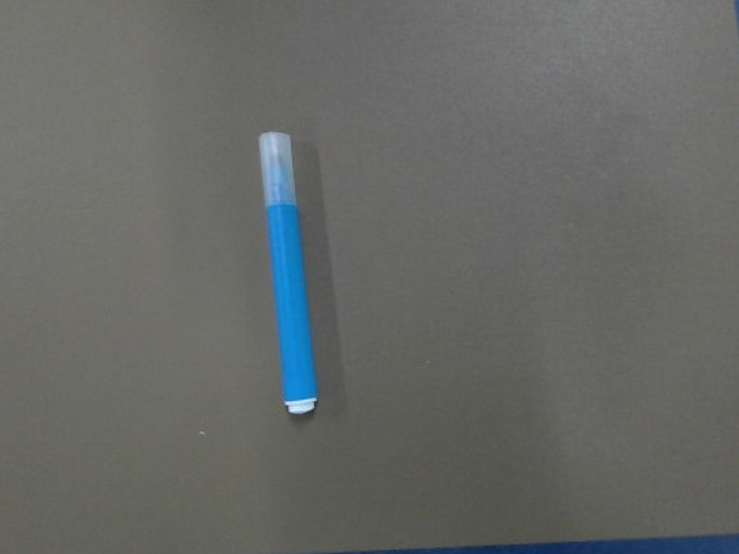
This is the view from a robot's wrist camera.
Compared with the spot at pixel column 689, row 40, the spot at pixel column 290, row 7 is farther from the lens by 4 cm.
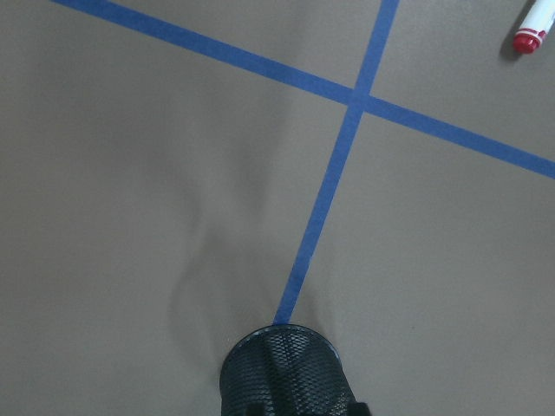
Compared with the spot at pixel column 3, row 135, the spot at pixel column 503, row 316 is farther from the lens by 5 cm.
